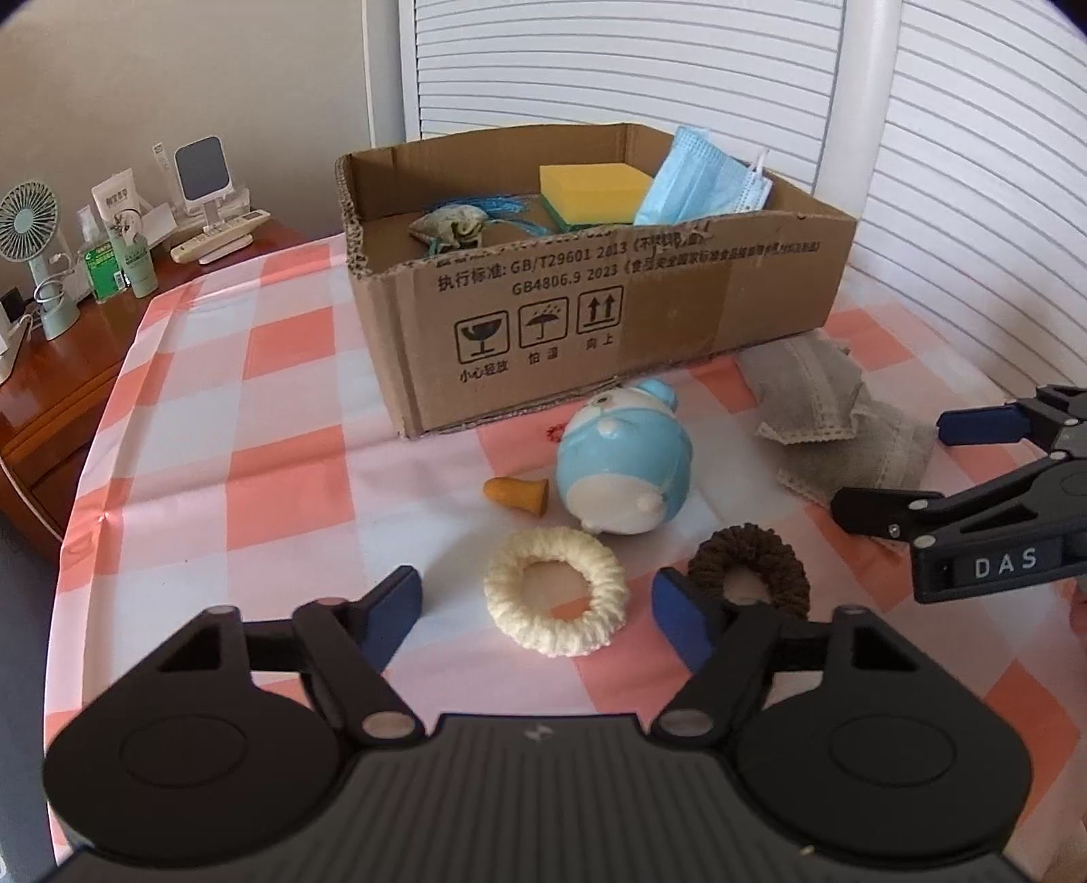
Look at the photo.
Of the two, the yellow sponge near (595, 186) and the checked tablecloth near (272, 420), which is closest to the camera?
Looks like the checked tablecloth.
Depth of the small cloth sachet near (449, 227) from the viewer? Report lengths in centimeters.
That's 26.0 cm.
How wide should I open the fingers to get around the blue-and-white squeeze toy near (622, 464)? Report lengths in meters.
Close to 0.045 m.
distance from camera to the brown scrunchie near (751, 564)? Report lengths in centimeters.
It's roughly 15.0 cm from the lens.
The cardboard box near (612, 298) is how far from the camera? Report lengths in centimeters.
Maybe 18.8 cm.
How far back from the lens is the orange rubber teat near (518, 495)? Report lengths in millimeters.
Estimated at 174 mm.
